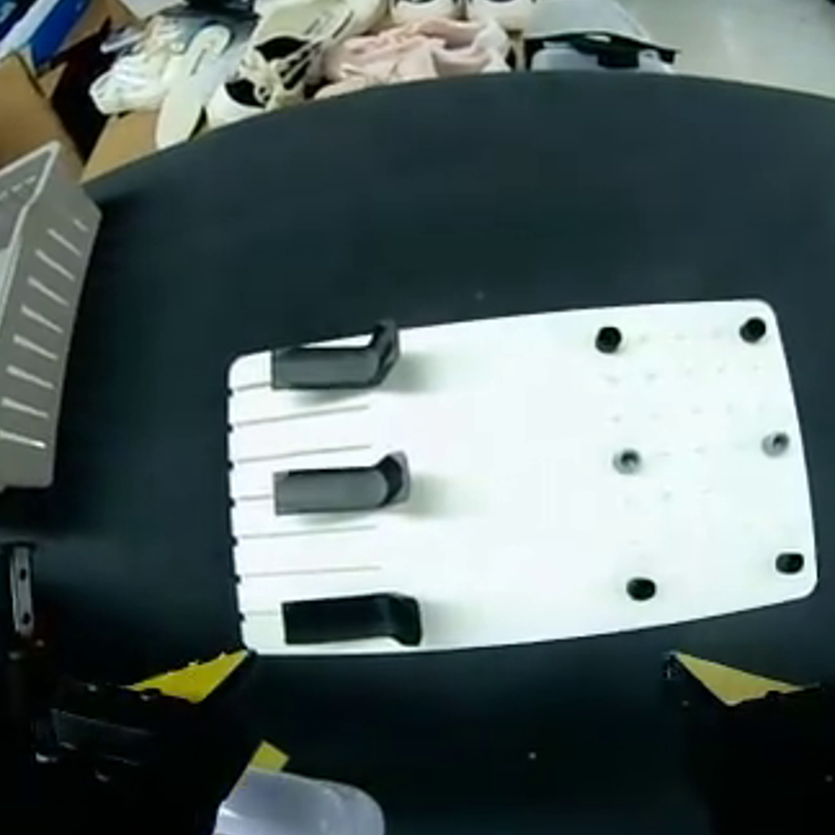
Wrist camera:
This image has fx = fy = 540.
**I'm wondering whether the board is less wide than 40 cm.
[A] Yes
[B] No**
A

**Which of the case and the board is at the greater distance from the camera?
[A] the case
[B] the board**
B

